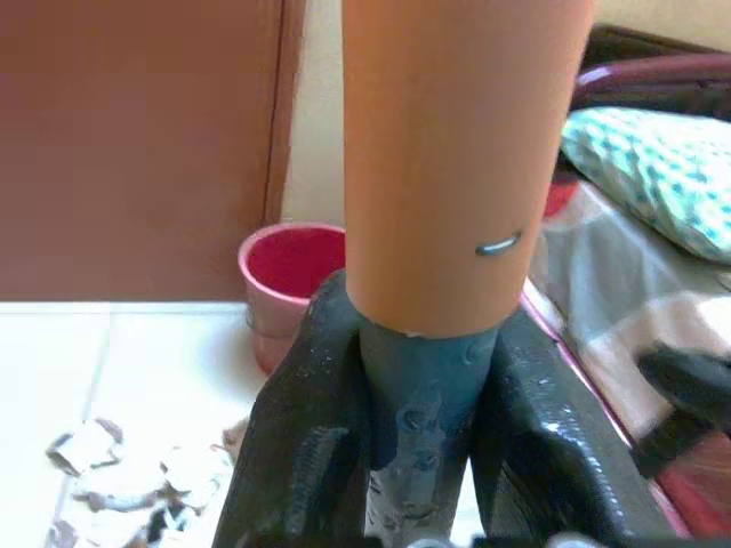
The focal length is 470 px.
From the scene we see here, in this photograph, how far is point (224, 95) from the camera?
0.88 metres

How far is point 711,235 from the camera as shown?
615 mm

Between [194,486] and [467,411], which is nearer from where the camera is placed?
[467,411]

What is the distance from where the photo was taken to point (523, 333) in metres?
0.07

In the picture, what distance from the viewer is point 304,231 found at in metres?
1.03

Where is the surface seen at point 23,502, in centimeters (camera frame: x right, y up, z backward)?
(-55.4, -36.8, -74.2)

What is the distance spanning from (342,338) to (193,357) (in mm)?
1039

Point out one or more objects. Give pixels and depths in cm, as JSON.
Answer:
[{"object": "grey shaft", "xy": [426, 400], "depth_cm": 6.5}]

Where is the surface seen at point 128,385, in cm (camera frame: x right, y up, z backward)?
(-48.7, -22.7, -93.4)

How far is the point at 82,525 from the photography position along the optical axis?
2.401 feet

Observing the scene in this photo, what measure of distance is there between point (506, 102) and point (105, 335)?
1.14m

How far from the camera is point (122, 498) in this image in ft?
2.50

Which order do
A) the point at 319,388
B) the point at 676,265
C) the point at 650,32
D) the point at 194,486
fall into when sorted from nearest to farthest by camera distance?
1. the point at 319,388
2. the point at 676,265
3. the point at 194,486
4. the point at 650,32

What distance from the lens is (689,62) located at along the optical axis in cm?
90.6

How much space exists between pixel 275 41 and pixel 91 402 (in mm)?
765

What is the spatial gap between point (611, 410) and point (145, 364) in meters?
0.89

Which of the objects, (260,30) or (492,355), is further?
(260,30)

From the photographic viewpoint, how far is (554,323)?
0.85 m
